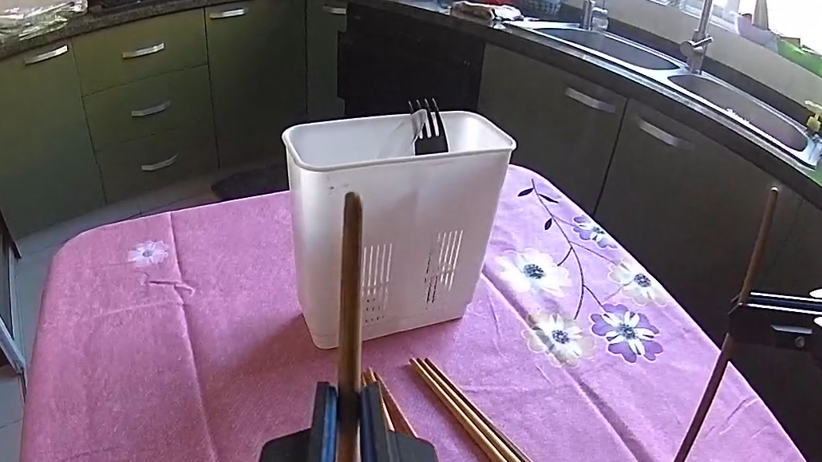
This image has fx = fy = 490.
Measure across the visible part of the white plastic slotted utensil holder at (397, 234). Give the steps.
Real size: about 16.2 cm
Edge pixels: (396, 114), (416, 329)
Apparent size = sqrt((416 - 396)^2 + (329 - 114)^2) = 216 px
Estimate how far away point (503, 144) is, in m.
0.30
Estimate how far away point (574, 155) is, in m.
0.97
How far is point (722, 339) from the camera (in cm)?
77.0
